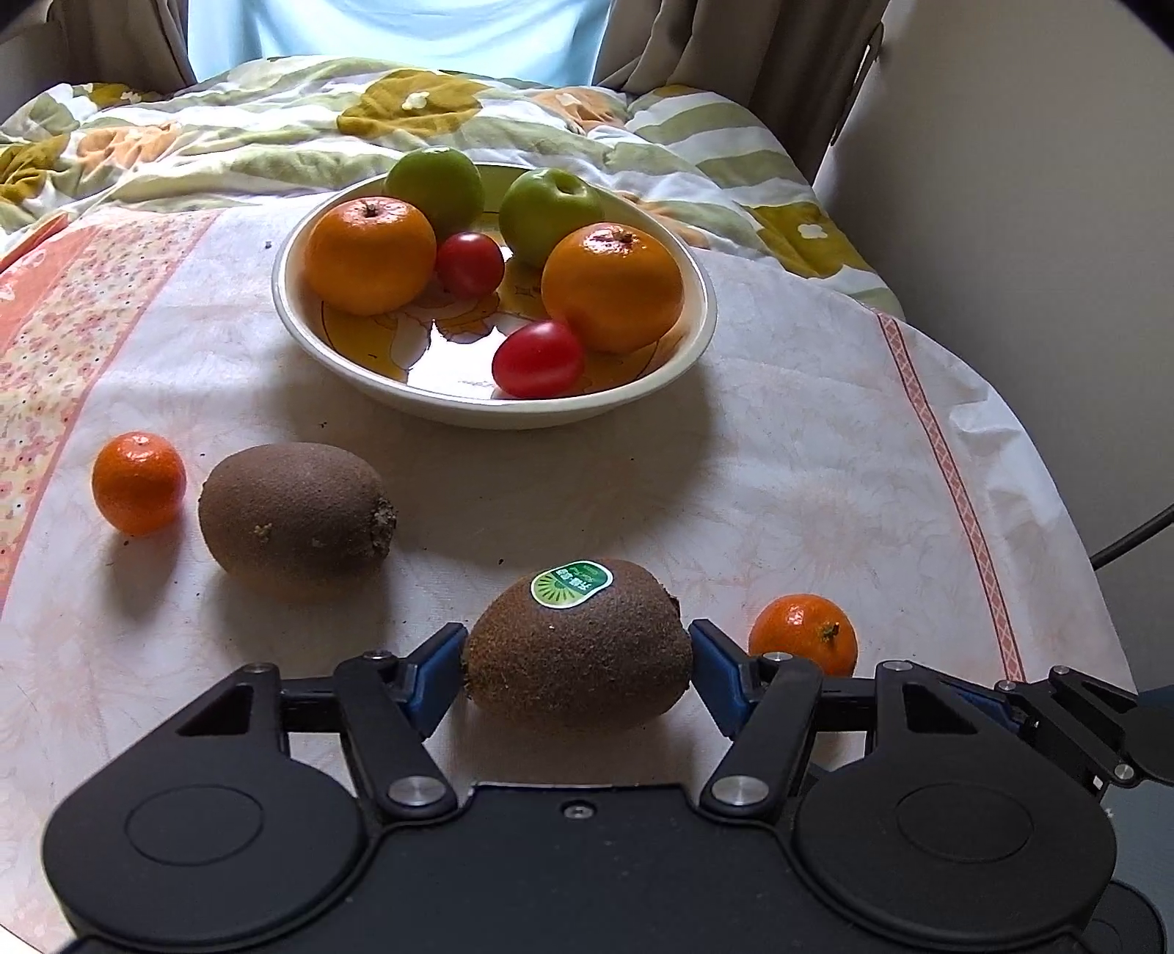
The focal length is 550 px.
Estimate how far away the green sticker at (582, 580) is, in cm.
13.6
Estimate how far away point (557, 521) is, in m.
0.197
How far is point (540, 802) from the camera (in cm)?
6.1
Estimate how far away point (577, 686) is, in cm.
12.0
